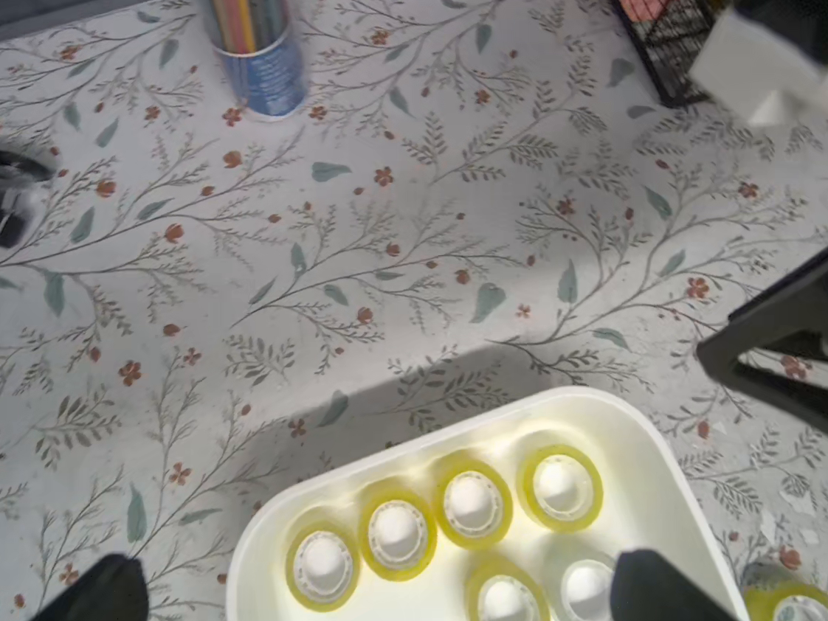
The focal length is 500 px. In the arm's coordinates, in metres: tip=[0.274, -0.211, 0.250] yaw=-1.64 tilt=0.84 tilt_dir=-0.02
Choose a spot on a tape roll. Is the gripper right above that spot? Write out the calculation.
Tape roll: pixel (798, 620)
Where the gripper would land: (392, 521)
Offset right in the image ≈ 0.236 m
Offset up in the image ≈ -0.050 m
Image right, in the arm's axes = (cos(yaw), sin(yaw)) = (cos(-1.64), sin(-1.64)) = (-0.069, -0.998)
Image up, in the arm's axes = (-sin(yaw), cos(yaw)) = (0.998, -0.069)
Move = offset right × image right + offset up × image up = 0.236 × (-0.069, -0.998) + (-0.050) × (0.998, -0.069) = (-0.066, -0.232) m
New position = tip + move = (0.274, -0.211) + (-0.066, -0.232) = (0.208, -0.443) m
Distance to move = √((-0.066)² + (-0.232)²) = 0.241 m
Lined up (within 0.02 m)? 0.241 ≥ 0.02, so no
